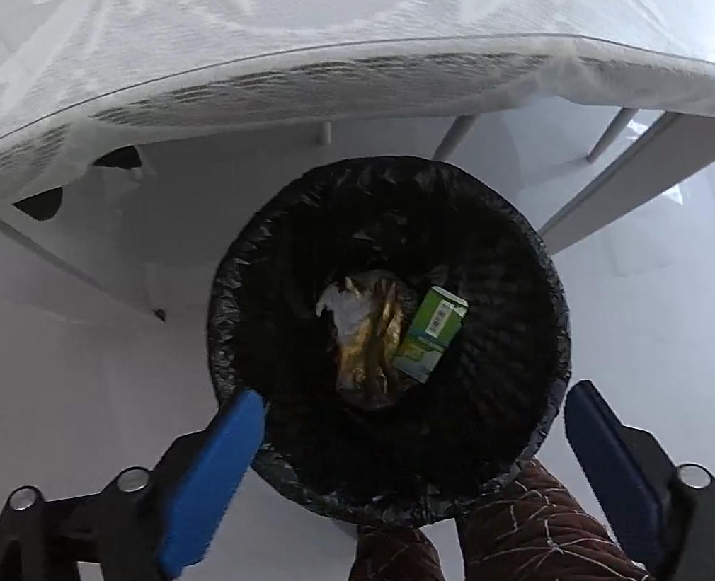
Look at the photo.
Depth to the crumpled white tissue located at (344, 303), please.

20.2 in

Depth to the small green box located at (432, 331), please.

19.5 in

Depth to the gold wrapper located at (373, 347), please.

20.3 in

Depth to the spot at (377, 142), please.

33.9 in

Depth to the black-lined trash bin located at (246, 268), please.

12.6 in

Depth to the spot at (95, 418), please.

30.6 in

